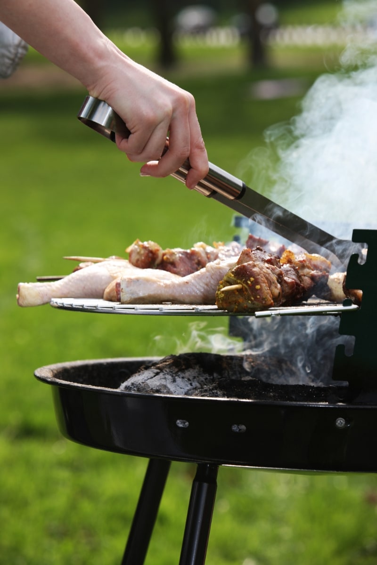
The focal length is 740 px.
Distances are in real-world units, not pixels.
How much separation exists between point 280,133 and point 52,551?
2089 mm

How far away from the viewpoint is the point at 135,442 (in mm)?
1771

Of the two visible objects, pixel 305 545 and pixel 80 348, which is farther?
pixel 80 348

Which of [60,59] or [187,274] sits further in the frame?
[187,274]

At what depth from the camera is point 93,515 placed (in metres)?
3.57

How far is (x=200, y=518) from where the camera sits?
1.76 m

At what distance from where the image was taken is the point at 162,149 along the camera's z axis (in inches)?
66.5

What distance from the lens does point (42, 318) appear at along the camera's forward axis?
6.27m

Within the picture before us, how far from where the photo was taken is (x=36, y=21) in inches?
63.7

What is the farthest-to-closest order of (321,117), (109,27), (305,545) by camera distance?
1. (109,27)
2. (305,545)
3. (321,117)

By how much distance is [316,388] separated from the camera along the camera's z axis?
197 cm

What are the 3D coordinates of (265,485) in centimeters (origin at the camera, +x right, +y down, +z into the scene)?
(40, 107, 391)

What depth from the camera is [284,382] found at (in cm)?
218

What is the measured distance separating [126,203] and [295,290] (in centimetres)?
945

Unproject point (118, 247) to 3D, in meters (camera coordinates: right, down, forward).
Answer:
(-0.77, -0.38, 8.12)

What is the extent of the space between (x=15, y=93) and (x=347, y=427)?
75.3 ft

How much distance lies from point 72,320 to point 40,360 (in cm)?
99

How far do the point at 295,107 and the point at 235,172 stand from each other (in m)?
5.46

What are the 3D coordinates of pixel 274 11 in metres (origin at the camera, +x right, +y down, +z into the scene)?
(5.28, -16.77, 45.78)

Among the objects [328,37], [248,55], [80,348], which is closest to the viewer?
[80,348]

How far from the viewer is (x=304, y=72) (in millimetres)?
21125

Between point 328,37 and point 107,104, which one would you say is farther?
point 328,37

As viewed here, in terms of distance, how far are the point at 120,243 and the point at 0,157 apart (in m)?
8.37
